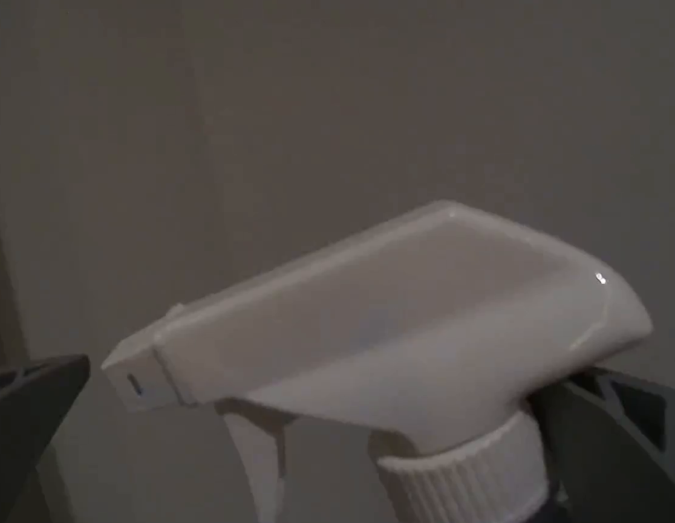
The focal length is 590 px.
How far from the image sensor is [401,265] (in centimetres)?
9.6

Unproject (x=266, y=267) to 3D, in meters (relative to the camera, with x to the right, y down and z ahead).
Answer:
(-0.056, 0.007, 0.482)

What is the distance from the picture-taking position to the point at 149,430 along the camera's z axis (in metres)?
0.375

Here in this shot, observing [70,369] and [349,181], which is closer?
[70,369]

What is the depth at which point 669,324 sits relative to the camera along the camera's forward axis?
0.411 meters

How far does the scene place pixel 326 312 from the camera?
3.91 inches

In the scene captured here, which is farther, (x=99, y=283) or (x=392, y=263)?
(x=99, y=283)

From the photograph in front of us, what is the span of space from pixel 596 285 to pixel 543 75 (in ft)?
1.114

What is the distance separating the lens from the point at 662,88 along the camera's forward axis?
37.6 centimetres

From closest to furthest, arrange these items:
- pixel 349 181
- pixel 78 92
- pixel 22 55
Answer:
1. pixel 22 55
2. pixel 78 92
3. pixel 349 181

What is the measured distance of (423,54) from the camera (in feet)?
1.340

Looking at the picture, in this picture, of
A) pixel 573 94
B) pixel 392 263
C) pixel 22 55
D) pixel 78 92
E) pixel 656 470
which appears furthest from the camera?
pixel 573 94

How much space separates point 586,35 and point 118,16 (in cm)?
31.9

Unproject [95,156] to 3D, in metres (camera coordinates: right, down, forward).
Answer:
(-0.149, -0.063, 0.349)

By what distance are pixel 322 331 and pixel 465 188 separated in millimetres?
342

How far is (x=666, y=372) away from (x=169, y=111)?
0.405 m

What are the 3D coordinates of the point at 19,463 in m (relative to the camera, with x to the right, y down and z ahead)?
(-0.049, 0.032, 0.086)

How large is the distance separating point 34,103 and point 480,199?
0.300m

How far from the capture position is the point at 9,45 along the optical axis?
29.1cm

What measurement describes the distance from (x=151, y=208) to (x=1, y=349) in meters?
0.194

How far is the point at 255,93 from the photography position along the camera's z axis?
0.448 metres

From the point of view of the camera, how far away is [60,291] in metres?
0.315

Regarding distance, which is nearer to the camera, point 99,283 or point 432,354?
point 432,354
